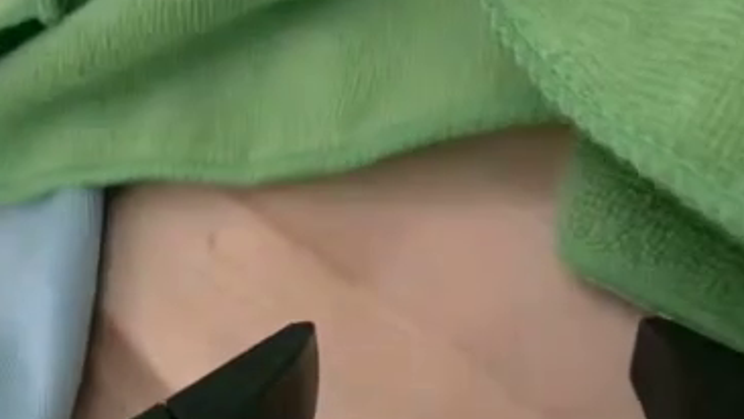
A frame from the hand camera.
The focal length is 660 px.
To point the jaws dead-on at the green cloth seen at (259, 23), how much should they move horizontally and vertically in the tool frame?
4.8 cm left and 4.7 cm up
Along the gripper's forward direction, how far do the fingertips have left to the green cloth seen at (259, 23)?
roughly 6.9 cm
